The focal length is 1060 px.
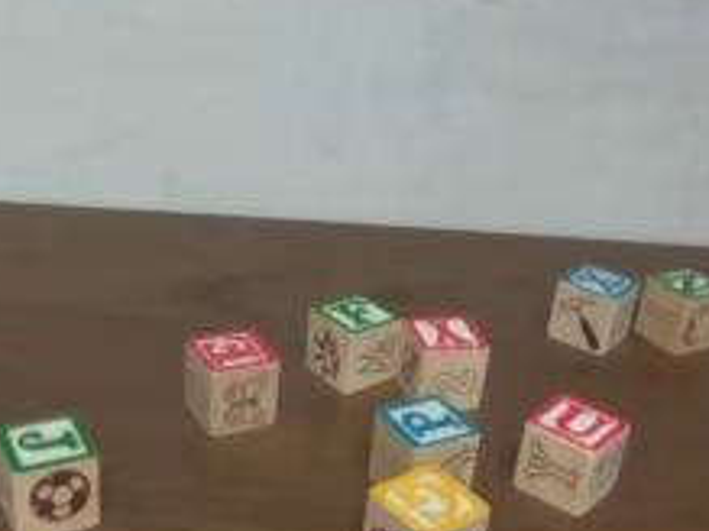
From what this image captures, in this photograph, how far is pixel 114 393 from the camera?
0.439 metres

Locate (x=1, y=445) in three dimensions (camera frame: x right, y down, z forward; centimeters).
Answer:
(-12.1, 6.1, 34.7)

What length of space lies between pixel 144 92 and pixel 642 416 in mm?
319

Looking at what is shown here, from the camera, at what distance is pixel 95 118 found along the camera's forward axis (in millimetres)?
598

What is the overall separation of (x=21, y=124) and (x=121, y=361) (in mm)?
199

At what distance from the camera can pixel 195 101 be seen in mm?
598

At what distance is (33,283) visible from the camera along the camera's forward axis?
522 mm

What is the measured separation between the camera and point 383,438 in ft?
1.270

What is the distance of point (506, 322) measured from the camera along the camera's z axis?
1.754 ft

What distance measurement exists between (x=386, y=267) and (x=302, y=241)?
0.053m

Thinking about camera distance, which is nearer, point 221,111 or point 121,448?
point 121,448

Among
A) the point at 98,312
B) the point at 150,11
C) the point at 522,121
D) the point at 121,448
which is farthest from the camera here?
the point at 522,121

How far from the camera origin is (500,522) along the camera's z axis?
0.386 m

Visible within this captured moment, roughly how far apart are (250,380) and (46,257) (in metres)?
0.190

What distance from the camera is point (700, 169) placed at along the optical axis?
632mm

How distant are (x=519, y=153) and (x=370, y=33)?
110mm

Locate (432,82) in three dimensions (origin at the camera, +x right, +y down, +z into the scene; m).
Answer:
(0.041, -0.099, 0.602)

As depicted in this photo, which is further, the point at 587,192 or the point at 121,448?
the point at 587,192

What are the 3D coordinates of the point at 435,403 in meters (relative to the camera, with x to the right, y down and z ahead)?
(0.030, 0.052, 0.397)

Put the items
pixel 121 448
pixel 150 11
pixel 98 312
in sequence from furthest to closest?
pixel 150 11
pixel 98 312
pixel 121 448

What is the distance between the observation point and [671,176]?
0.633 m

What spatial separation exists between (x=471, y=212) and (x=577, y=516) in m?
0.270

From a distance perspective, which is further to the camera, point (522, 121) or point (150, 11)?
point (522, 121)
